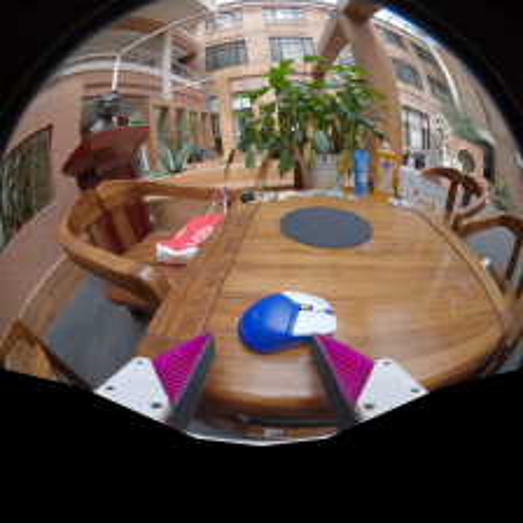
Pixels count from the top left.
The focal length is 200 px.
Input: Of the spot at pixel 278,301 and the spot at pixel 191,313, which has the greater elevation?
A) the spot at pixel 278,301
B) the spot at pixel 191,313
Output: A
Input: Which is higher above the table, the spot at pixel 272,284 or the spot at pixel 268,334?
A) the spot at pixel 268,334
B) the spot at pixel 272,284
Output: A
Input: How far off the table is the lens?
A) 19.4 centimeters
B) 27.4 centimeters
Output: A
